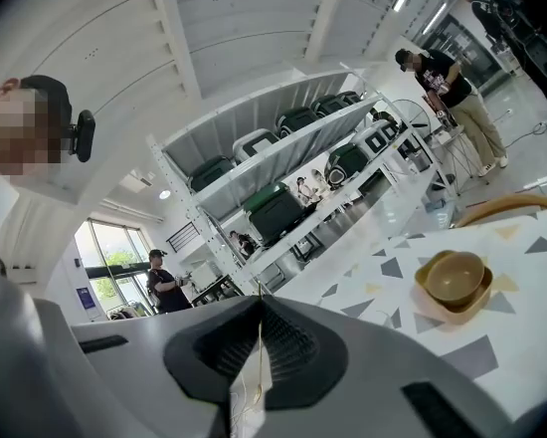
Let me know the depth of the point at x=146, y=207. about 5013mm
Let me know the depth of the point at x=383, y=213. about 1166mm
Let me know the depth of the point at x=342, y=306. about 431mm
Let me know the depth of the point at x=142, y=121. about 1190mm
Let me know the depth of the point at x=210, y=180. about 830mm
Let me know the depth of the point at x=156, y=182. about 4560mm
